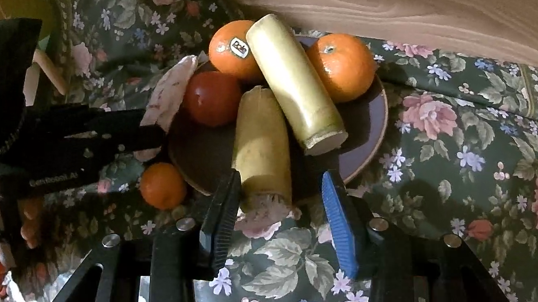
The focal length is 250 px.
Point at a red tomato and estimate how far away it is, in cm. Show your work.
Pixel: (210, 97)
Edges: (206, 125), (218, 71)
Apparent span = √((218 - 206)² + (125 - 71)²) = 55 px
Actual span ≈ 4.6 cm
Distance from the camera = focal length · actual span / apparent span = 250 · 4.6 / 55 = 20.9 cm
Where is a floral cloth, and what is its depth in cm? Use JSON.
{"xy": [471, 150], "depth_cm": 17.0}
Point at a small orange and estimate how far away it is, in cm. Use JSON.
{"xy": [162, 186], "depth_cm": 16.4}
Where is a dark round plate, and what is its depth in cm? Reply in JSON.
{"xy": [373, 126], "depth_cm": 18.7}
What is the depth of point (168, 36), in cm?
27.8
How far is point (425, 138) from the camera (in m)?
0.188
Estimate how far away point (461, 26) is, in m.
0.230
